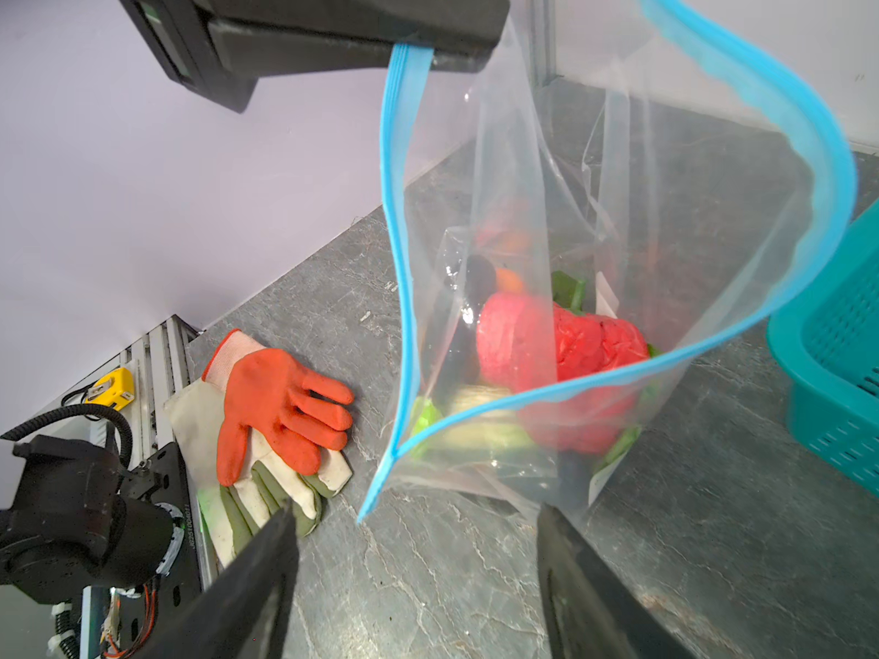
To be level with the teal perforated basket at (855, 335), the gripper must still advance 15.1 cm.
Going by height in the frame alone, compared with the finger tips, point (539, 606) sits lower.
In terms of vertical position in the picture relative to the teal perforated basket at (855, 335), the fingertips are further down.
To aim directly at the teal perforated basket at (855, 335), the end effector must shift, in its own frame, down.
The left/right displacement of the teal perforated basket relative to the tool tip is 29.7 cm right.
